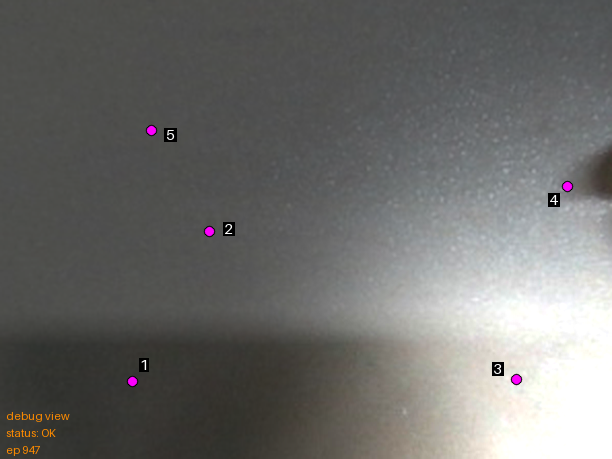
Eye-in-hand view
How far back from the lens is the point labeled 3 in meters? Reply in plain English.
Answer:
0.150 metres, roughly.
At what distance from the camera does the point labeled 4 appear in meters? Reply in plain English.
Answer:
The depth is 0.150 metres.
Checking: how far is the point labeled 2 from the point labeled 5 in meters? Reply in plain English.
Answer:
0.022 metres or so.
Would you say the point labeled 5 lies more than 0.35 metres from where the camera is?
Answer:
No.
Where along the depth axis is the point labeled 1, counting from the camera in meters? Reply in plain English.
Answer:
I'd estimate 0.156 metres.
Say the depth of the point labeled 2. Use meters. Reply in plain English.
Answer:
I'd estimate 0.156 metres.
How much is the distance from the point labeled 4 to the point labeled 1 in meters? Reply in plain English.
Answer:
Around 0.092 metres.
